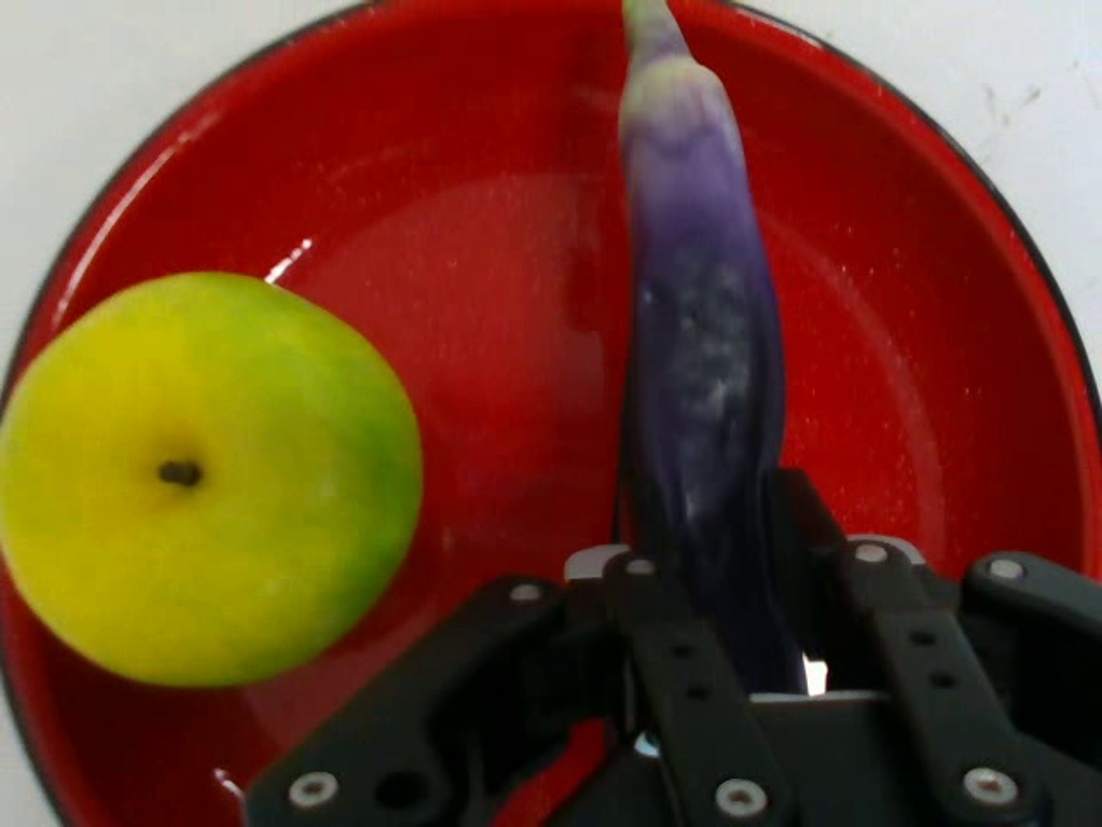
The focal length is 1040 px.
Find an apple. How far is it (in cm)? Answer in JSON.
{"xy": [198, 476], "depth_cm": 19.2}
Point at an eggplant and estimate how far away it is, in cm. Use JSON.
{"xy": [699, 378], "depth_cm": 19.0}
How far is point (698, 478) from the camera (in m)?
0.188
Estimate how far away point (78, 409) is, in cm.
19.3
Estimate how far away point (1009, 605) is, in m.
0.141
